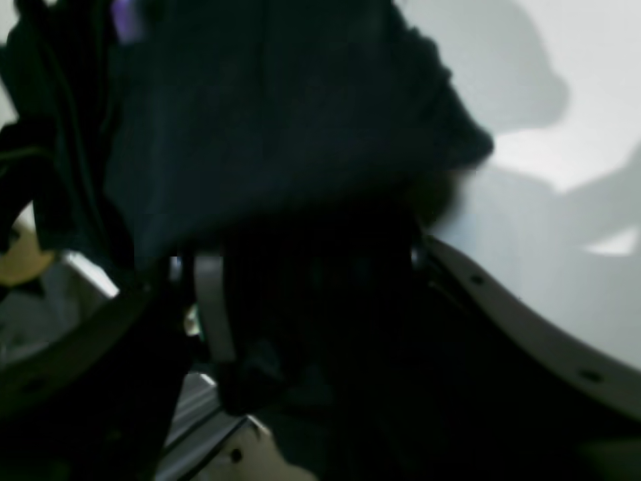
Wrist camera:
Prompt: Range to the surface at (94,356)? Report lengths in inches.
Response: 2.4

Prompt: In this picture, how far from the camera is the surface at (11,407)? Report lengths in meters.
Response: 0.048

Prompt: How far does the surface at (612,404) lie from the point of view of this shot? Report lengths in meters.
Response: 0.048

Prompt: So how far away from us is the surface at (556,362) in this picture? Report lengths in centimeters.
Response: 5.8

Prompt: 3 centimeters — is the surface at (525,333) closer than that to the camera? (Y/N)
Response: N

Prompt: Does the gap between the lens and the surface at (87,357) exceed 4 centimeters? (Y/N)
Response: Y

